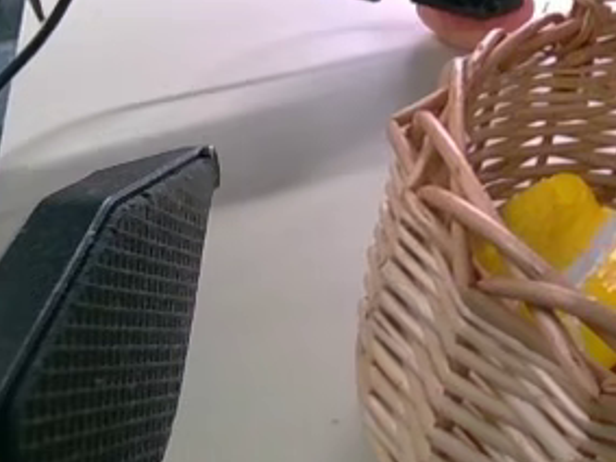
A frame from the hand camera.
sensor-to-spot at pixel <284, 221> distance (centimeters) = 35.6
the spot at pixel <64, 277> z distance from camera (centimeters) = 7.0
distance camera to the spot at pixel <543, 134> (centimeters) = 28.9
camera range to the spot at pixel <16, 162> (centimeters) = 39.7
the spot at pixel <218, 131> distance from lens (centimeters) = 41.4
